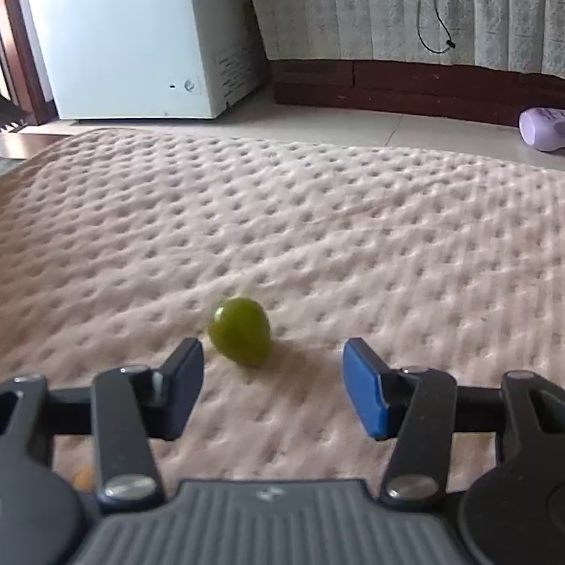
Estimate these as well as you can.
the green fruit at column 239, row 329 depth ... 199 mm.
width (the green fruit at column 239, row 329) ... 28 mm.
